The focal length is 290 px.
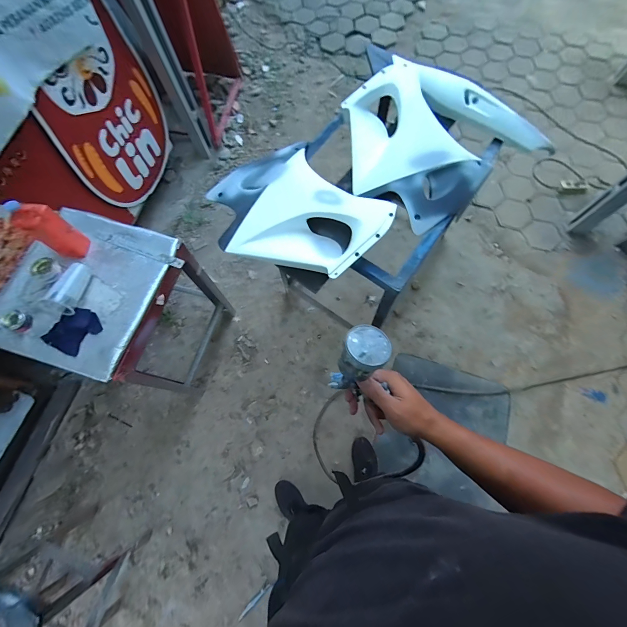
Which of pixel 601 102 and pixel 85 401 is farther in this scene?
pixel 601 102

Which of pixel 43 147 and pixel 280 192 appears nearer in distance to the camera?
pixel 280 192

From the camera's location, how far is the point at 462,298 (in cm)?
166.5

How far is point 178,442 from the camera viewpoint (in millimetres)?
1468

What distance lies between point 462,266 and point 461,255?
2.71 inches

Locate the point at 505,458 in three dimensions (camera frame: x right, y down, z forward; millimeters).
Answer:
(274, 207, 418)

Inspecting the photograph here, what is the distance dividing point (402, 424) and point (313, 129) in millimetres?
2172

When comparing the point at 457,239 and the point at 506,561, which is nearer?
the point at 506,561

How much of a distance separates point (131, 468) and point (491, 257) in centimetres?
223.3

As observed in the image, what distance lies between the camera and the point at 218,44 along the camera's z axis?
5.767ft

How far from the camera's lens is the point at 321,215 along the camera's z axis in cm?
89.9

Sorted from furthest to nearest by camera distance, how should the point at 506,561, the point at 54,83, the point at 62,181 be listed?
the point at 62,181 → the point at 54,83 → the point at 506,561

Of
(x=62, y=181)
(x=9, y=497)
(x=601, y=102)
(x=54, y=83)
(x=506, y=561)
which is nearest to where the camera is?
(x=506, y=561)

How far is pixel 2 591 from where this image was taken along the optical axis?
885 millimetres

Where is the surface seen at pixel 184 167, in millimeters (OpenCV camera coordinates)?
(-808, -911, 1838)

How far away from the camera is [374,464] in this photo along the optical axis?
54.03 inches

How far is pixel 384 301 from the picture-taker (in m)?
1.020

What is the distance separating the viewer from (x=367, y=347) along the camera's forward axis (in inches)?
15.03

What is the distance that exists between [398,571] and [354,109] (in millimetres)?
1208

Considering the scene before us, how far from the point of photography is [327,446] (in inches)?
56.69

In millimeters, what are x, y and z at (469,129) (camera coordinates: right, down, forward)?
(592, -701, 1117)

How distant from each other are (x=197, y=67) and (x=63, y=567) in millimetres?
2502

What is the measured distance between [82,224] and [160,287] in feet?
1.174
